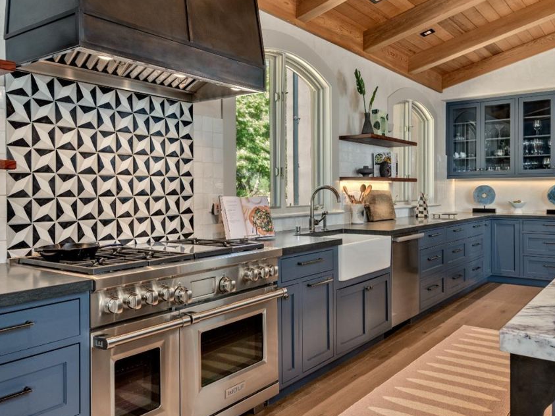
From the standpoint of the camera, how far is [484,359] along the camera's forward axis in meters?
3.50

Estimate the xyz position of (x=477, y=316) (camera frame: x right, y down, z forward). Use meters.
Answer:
(1.84, 0.99, 4.71)

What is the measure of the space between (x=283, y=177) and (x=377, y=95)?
1.95 m

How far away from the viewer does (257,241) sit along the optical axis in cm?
302

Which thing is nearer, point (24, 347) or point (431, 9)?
point (24, 347)

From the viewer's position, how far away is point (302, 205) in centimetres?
432

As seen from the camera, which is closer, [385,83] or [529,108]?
[385,83]

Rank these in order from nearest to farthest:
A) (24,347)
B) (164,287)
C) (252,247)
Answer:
(24,347)
(164,287)
(252,247)

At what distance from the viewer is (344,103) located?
185 inches

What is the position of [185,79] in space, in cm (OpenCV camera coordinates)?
(-51, -71, 268)

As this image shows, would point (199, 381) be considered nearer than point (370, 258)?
Yes

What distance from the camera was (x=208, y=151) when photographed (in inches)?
124

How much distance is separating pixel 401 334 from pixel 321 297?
1393mm

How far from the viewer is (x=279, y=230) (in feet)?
12.6

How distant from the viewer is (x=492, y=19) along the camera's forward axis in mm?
5490

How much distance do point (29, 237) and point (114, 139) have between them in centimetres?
67

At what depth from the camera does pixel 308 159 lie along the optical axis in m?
4.46

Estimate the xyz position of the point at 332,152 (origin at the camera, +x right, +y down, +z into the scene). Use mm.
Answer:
(496, -505, 4506)

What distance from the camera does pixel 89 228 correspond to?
2477 millimetres

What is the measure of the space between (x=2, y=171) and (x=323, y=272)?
71.8 inches

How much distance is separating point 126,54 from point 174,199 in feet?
3.72

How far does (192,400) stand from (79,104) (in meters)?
1.51

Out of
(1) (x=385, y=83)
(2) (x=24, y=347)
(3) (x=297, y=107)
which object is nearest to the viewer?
(2) (x=24, y=347)
